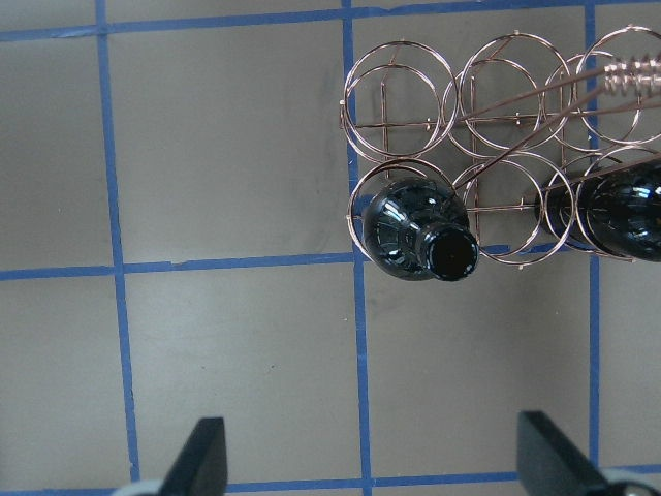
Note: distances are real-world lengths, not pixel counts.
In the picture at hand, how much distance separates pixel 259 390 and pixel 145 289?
0.157 m

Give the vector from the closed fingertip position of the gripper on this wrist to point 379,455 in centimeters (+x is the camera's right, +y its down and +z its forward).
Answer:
(3.4, 16.1, 34.2)

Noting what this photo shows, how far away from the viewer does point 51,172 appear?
1.584 feet

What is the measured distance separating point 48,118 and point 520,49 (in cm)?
47.6

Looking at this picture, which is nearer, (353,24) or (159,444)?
(353,24)

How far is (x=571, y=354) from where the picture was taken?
491mm

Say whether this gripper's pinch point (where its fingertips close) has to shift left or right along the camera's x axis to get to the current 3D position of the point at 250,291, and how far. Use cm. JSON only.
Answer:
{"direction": "left", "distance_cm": 9.9}

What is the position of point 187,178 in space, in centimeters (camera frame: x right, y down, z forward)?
(-15.1, -6.7, 48.2)

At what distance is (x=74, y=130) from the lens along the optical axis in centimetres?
47.9

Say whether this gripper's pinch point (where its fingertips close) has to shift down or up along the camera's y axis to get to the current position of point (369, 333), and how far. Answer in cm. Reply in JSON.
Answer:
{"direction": "down", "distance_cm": 3.1}

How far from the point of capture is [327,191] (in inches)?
18.96

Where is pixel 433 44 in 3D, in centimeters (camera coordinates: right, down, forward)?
(9.5, -19.7, 47.0)

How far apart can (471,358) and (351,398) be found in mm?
131

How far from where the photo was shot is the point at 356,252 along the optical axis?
0.486m

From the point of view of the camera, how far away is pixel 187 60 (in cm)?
47.3

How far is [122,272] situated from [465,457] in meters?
0.405

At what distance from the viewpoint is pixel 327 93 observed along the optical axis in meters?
0.474

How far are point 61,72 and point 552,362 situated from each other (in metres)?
0.577

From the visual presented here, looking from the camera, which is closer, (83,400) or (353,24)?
(353,24)

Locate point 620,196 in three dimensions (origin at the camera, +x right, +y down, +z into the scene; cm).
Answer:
(19.8, -3.4, 33.3)

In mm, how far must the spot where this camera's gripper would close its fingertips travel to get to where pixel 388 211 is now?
177

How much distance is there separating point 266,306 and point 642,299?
384 mm

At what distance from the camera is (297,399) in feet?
1.634

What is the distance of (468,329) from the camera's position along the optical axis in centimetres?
49.0
